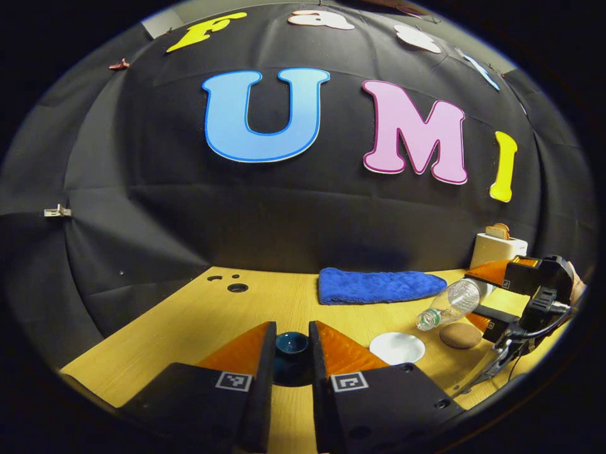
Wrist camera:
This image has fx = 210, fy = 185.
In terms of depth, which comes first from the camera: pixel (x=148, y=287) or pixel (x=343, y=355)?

pixel (x=343, y=355)

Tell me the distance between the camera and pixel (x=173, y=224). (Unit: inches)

19.1

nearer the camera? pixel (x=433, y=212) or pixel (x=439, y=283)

pixel (x=439, y=283)

